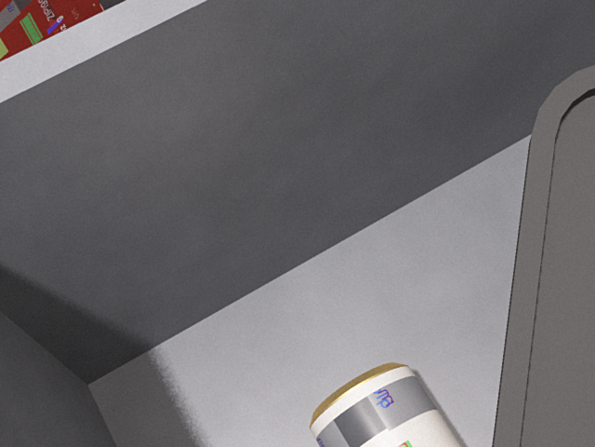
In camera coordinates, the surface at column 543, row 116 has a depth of 11.3 inches.
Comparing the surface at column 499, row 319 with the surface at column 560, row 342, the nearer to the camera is the surface at column 560, row 342.
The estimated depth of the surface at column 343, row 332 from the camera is 16.5 inches.
